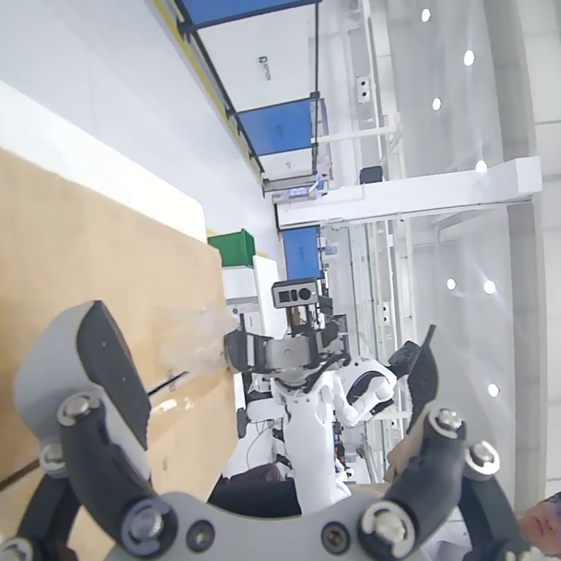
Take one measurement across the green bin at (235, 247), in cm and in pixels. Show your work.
True span ≈ 21.5 cm
Edge pixels: (229, 233), (236, 266)
Apparent span = sqrt((236 - 229)^2 + (266 - 233)^2) = 34 px
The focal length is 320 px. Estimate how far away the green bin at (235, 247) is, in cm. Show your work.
Distance = focal length * true span / apparent span = 320 * 21.5 / 34 = 202.4 cm
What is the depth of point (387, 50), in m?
5.155
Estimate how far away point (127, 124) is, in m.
1.690
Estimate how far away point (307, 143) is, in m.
4.659
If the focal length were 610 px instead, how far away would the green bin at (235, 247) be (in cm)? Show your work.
Distance = focal length * true span / apparent span = 610 * 21.5 / 34 = 385.7 cm
